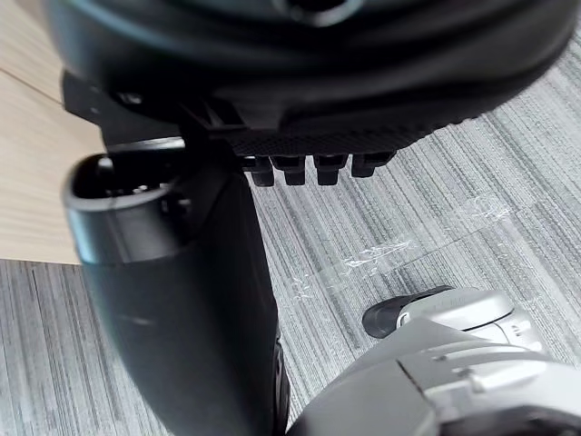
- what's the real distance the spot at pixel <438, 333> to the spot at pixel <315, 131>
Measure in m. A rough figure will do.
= 0.12
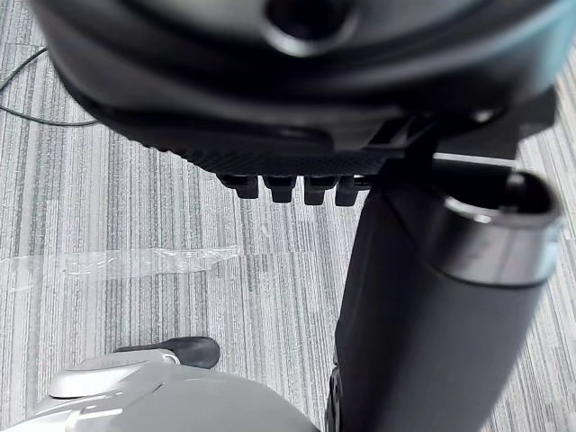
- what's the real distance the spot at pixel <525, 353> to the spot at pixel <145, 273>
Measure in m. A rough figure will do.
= 1.04
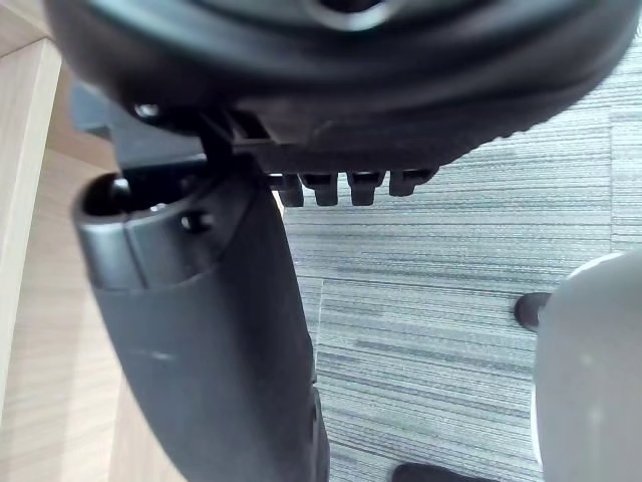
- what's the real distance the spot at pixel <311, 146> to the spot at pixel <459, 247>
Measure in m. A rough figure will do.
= 0.52
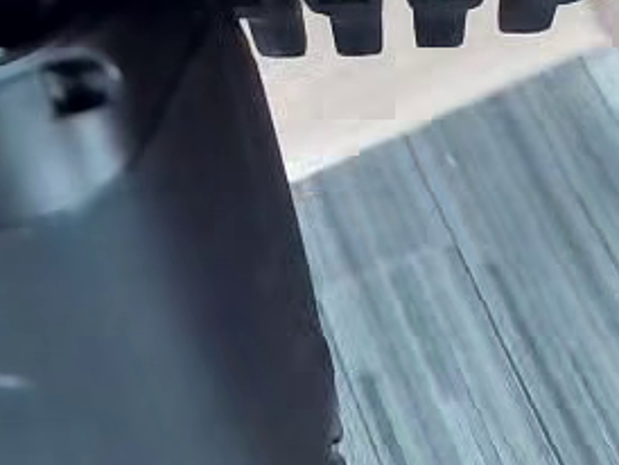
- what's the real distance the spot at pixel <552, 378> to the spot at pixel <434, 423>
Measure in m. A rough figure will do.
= 0.10
